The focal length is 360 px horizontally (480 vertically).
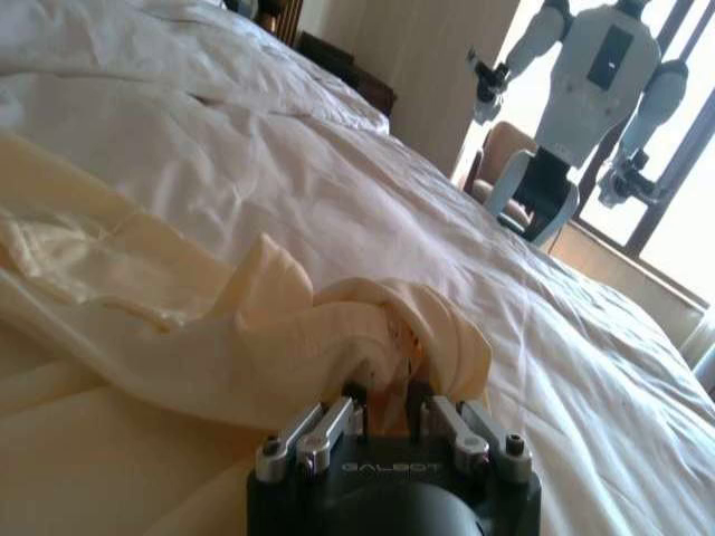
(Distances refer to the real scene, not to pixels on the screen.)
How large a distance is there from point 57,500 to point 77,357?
6.7 centimetres

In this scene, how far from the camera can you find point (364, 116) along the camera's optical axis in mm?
1229

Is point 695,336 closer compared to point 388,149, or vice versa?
point 388,149

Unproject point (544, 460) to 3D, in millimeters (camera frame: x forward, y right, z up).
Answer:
(322, 163, -124)

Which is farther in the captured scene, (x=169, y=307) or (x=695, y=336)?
(x=695, y=336)

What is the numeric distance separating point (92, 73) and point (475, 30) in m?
2.93

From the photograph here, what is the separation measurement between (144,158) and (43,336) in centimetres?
24.0

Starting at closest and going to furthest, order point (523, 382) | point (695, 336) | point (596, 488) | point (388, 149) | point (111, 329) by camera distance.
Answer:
1. point (111, 329)
2. point (596, 488)
3. point (523, 382)
4. point (388, 149)
5. point (695, 336)

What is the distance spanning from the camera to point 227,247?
371 millimetres

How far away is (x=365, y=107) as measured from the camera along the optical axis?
125.4cm

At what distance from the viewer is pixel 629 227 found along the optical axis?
144.25 inches

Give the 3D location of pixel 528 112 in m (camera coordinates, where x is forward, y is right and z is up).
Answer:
(3.501, 1.618, 1.188)

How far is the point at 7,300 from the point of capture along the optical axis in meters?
0.21

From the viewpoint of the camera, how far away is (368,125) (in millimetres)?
1187

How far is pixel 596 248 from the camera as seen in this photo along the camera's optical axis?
3636mm

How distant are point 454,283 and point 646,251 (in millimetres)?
4120

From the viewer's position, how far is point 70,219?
0.28m

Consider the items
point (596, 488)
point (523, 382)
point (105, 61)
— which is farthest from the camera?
point (105, 61)

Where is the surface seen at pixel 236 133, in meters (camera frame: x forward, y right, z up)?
(0.561, -0.195, 0.165)

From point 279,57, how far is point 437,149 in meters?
2.22

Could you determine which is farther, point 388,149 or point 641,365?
point 388,149

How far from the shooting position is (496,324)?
0.50 meters

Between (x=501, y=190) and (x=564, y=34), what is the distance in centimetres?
45.3
